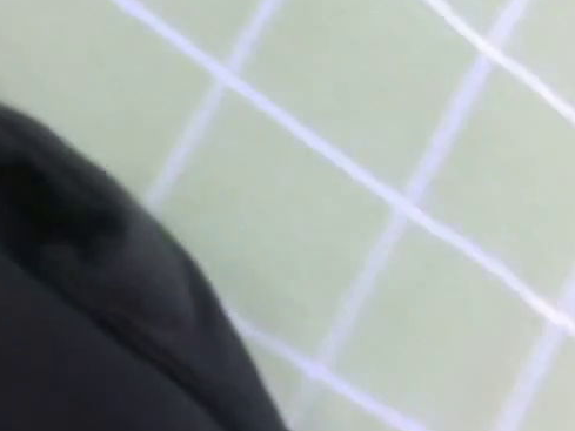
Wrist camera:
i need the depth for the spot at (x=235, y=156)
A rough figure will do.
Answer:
21 centimeters
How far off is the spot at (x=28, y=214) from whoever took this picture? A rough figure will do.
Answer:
18 centimeters
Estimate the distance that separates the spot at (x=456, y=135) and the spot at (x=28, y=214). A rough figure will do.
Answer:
9 centimeters
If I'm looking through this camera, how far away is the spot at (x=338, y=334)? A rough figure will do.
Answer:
21 centimeters
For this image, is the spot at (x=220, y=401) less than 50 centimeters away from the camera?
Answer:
yes
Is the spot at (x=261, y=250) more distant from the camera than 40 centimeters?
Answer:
no
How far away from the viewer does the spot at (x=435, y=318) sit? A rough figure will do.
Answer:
23 centimeters
